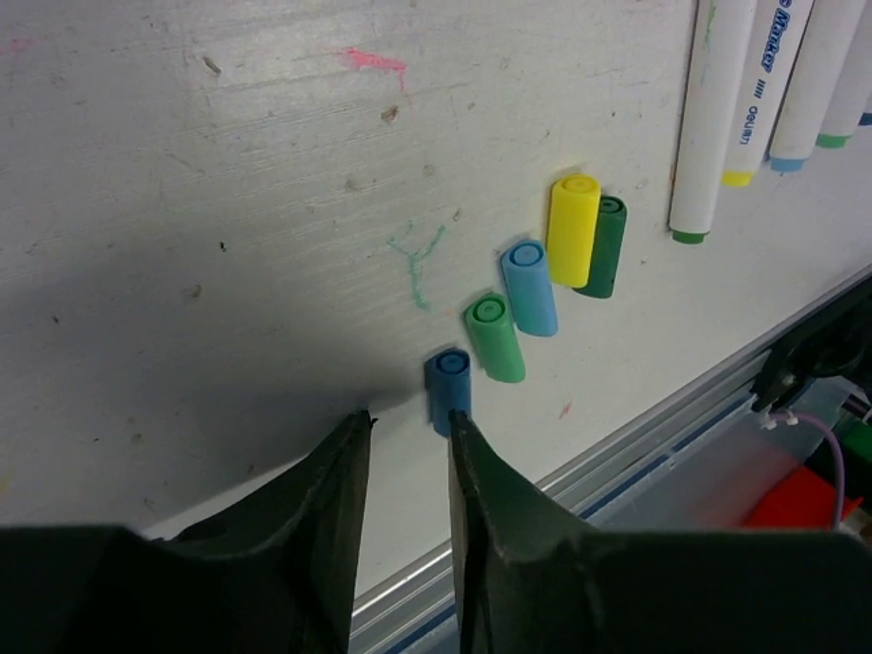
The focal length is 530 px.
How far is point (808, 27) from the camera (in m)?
0.165
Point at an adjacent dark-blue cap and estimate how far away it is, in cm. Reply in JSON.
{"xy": [447, 383], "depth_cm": 14.8}
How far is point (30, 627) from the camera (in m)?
0.030
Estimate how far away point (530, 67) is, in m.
0.114
